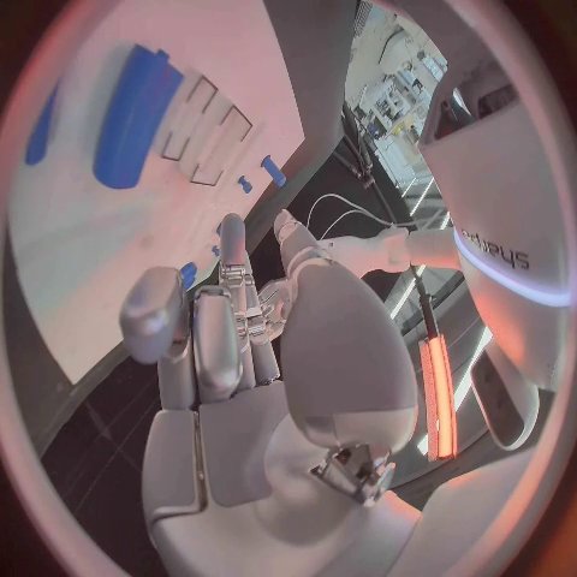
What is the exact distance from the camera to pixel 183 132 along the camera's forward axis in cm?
8.7

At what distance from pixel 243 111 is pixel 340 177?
2.226 ft

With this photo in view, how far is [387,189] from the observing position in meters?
1.048

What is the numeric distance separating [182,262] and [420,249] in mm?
600

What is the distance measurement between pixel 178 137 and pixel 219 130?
0.118 ft

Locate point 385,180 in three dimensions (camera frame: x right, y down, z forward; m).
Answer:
(0.833, -0.695, 1.051)

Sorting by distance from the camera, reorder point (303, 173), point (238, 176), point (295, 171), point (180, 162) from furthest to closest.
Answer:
point (303, 173), point (295, 171), point (238, 176), point (180, 162)

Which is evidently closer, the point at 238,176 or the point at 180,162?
the point at 180,162

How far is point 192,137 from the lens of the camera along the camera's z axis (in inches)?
3.75

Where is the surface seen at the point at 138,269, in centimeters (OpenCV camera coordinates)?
(-17.1, -1.7, 14.7)

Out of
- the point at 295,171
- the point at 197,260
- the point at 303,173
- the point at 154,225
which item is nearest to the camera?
the point at 154,225

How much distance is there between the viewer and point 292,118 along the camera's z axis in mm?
199

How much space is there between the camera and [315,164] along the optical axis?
534 mm

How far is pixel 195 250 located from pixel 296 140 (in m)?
0.257

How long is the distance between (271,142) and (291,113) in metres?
0.048

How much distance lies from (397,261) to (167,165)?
538 mm

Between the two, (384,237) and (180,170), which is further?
(384,237)

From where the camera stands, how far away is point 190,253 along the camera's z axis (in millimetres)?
259

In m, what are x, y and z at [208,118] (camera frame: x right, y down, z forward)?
(-0.058, -0.106, 0.092)

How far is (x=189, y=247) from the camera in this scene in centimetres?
24.0

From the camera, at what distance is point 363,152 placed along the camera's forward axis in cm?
55.0

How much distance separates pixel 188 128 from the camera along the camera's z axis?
8.7 cm

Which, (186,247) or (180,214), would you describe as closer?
(180,214)
